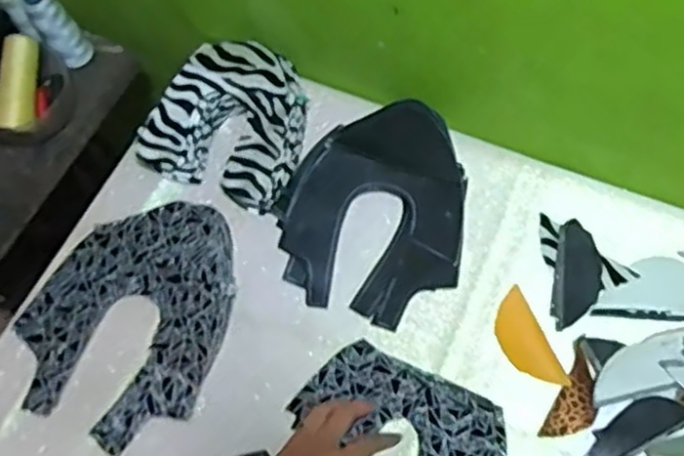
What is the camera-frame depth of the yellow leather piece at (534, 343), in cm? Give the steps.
Edge pixels: (511, 287), (566, 386)
Physical span across the line of sight ≈ 11.0 cm
Span in the image = √((566 − 511)² + (386 − 287)²) = 113 px
Focal length ≈ 700 px
Distance = focal length × physical span / span in the image = 700 × 11.0 / 113 = 68.1 cm
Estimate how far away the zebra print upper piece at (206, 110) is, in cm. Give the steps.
Edge pixels: (256, 41), (181, 183)
Physical span across the line of sight ≈ 17.8 cm
Span in the image = √((256 − 181)² + (183 − 41)²) = 161 px
Distance = focal length × physical span / span in the image = 700 × 17.8 / 161 = 77.4 cm
